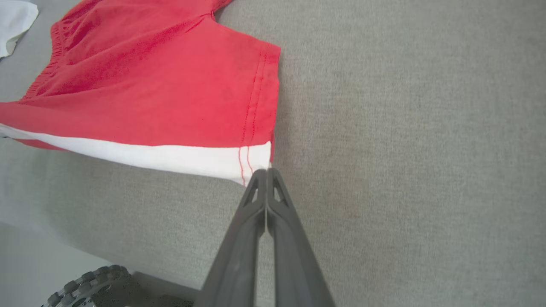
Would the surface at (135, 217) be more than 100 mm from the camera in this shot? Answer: Yes.
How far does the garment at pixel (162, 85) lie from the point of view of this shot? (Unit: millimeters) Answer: 226 mm.
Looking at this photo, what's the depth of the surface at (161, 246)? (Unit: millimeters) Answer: 200 mm.
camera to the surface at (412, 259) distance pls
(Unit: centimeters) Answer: 15.0 cm.
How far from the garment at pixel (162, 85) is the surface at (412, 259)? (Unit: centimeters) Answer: 28.5 cm.
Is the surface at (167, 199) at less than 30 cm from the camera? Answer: Yes.
